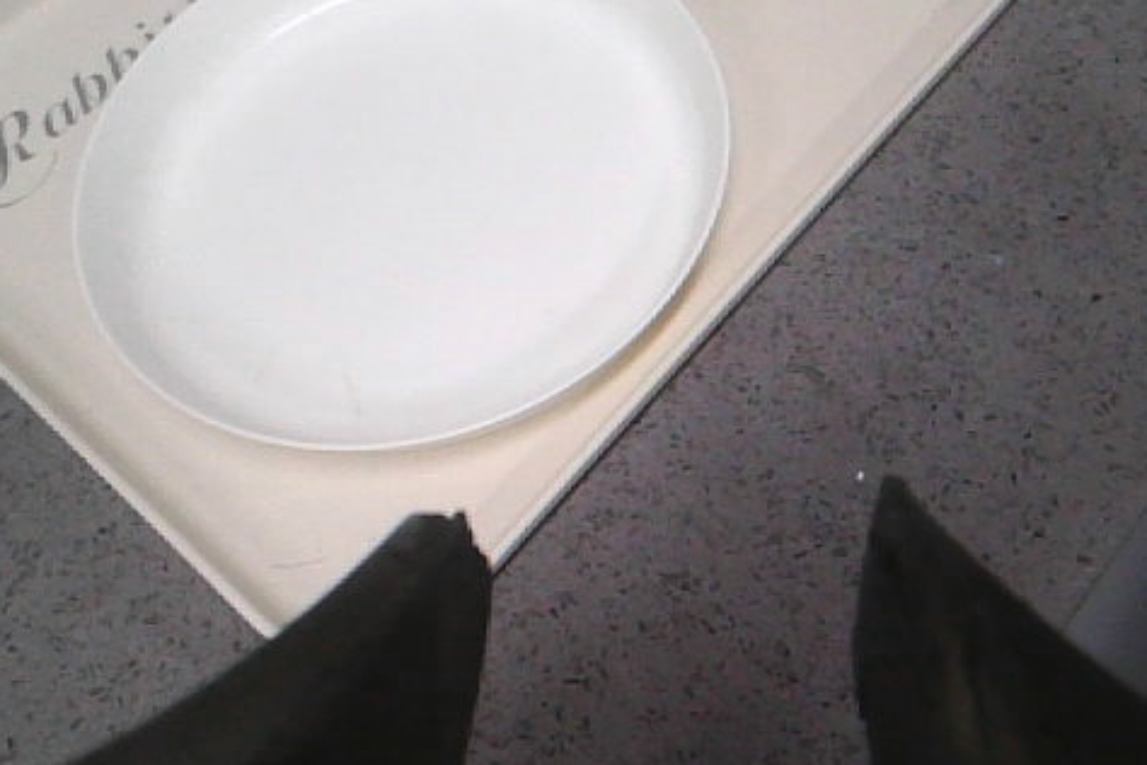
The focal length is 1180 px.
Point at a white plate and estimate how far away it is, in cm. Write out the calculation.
Pixel: (410, 175)
Edge pixels: (81, 180), (722, 180)
Apparent span = 722 - 81 = 641 px
Physical span ≈ 18.2 cm
Distance = focal length × physical span / apparent span = 1180 × 18.2 / 641 = 33.5 cm
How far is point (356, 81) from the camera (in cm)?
36.9
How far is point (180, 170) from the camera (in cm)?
35.5
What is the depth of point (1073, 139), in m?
0.341
